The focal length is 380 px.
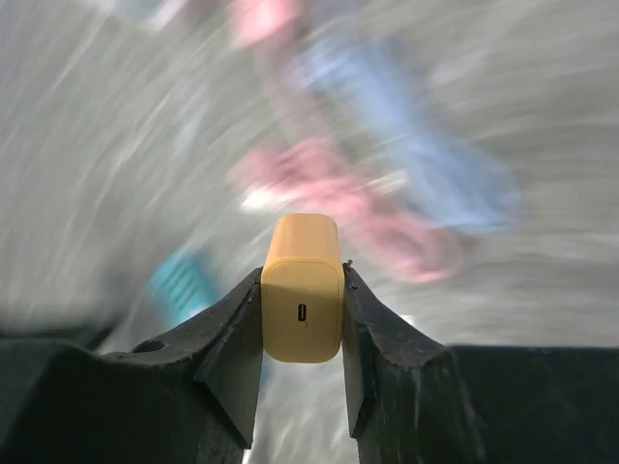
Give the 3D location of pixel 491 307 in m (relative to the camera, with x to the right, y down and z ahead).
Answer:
(0.137, 0.061, 0.296)

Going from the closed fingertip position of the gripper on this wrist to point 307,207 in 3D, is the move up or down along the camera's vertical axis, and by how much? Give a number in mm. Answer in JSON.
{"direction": "up", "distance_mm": 40}

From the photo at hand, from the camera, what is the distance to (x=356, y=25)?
0.327 meters

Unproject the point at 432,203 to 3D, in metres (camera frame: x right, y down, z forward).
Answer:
(0.095, -0.022, 0.309)

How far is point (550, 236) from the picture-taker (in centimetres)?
27.7

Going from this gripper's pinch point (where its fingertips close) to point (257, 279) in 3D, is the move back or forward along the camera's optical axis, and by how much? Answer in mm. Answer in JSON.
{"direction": "back", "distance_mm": 18}

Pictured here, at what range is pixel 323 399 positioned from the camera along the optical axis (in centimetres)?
36.1

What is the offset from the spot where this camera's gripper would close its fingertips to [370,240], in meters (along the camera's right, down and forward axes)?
(0.053, -0.010, 0.183)

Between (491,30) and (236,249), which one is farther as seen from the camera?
(236,249)

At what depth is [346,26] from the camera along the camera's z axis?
12.99 inches

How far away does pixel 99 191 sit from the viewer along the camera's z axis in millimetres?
471

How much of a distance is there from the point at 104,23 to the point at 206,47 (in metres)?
0.162

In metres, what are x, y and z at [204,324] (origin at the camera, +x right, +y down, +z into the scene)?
(-0.027, 0.022, 0.090)

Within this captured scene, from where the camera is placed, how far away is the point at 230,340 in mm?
92

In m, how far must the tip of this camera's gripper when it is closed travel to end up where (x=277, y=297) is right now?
0.028

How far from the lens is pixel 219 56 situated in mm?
386

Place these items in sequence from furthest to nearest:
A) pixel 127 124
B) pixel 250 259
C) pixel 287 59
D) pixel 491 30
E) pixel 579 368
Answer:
pixel 127 124 > pixel 250 259 > pixel 287 59 > pixel 491 30 > pixel 579 368

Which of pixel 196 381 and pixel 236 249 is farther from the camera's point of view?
pixel 236 249

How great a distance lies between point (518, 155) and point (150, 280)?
1.309 feet

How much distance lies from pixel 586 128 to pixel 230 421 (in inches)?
11.66

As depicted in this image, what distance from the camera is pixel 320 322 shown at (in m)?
0.123

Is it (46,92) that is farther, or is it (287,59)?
(46,92)

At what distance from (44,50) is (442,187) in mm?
542

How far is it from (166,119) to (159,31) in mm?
98

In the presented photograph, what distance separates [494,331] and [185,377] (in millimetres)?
287

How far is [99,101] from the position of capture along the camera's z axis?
46.2 centimetres

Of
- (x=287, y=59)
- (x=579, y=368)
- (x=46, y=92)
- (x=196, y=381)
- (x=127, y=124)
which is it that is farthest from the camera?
(x=46, y=92)
